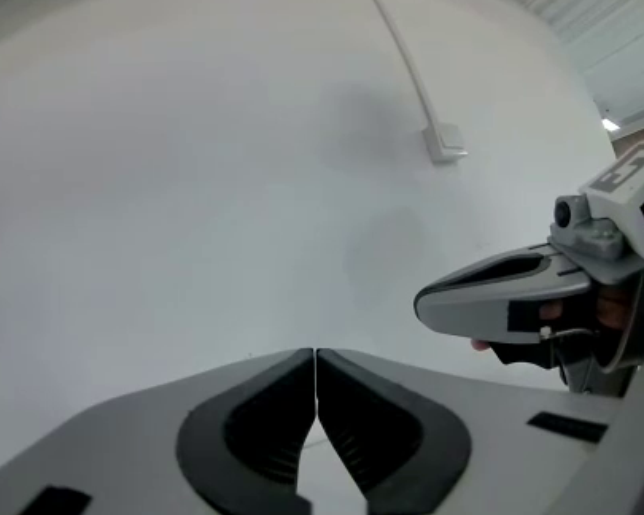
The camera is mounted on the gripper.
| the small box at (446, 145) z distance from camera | 39.8 cm |
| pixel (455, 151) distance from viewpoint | 40.4 cm |
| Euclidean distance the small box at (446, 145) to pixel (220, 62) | 46.3 cm |
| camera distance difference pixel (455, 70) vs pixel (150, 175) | 14.9 cm |
